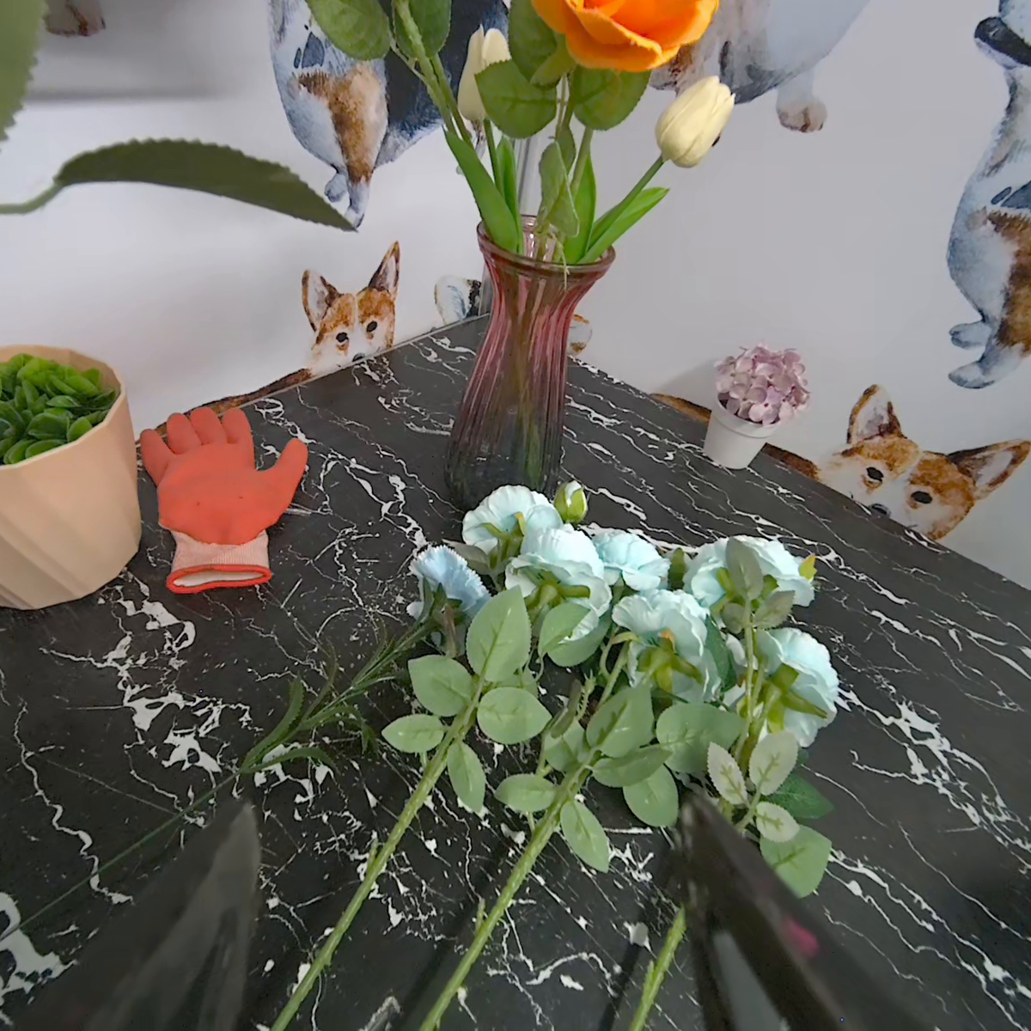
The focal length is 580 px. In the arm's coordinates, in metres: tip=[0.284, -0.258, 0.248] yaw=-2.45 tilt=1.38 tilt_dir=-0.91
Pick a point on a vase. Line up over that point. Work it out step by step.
Vase: pixel (509, 420)
Spot straight below the gripper: below the picture
Gap right in the picture ≈ 0.047 m
Gap up in the picture ≈ 0.345 m
Picture right, in the arm's axes = (cos(yaw), sin(yaw)) = (cos(-2.45), sin(-2.45)) = (-0.770, -0.638)
Picture up, in the arm's axes = (-sin(yaw), cos(yaw)) = (0.638, -0.770)
Move = gap right × picture right + gap up × picture up = 0.047 × (-0.770, -0.638) + 0.345 × (0.638, -0.770) = (0.184, -0.296) m
Goal = tip + move = (0.284, -0.258) + (0.184, -0.296) = (0.468, -0.554) m
Length of the move = √(0.184² + (-0.296)²) = 0.349 m
Already lined up (within 0.02 m)? 0.349 ≥ 0.02, so no
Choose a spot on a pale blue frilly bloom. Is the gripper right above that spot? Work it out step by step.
Pale blue frilly bloom: pixel (772, 552)
Spot straight below the gripper: below the picture
Gap right in the picture ≈ 0.218 m
Gap up in the picture ≈ 0.235 m
Picture right, in the arm's axes = (cos(yaw), sin(yaw)) = (cos(-2.45), sin(-2.45)) = (-0.770, -0.638)
Picture up, in the arm's axes = (-sin(yaw), cos(yaw)) = (0.638, -0.770)
Move = gap right × picture right + gap up × picture up = 0.218 × (-0.770, -0.638) + 0.235 × (0.638, -0.770) = (-0.018, -0.320) m
Goal = tip + move = (0.284, -0.258) + (-0.018, -0.320) = (0.266, -0.578) m
Length of the move = √((-0.018)² + (-0.320)²) = 0.321 m
Lined up (within 0.02 m)? 0.321 ≥ 0.02, so no
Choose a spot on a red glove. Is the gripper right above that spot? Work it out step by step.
Red glove: pixel (222, 499)
Spot straight below the gripper: below the picture
Gap right in the picture ≈ -0.167 m
Gap up in the picture ≈ 0.312 m
Picture right, in the arm's axes = (cos(yaw), sin(yaw)) = (cos(-2.45), sin(-2.45)) = (-0.770, -0.638)
Picture up, in the arm's axes = (-sin(yaw), cos(yaw)) = (0.638, -0.770)
Move = gap right × picture right + gap up × picture up = -0.167 × (-0.770, -0.638) + 0.312 × (0.638, -0.770) = (0.328, -0.134) m
Goal = tip + move = (0.284, -0.258) + (0.328, -0.134) = (0.612, -0.392) m
Length of the move = √(0.328² + (-0.134)²) = 0.354 m
Lined up (within 0.02 m)? 0.354 ≥ 0.02, so no
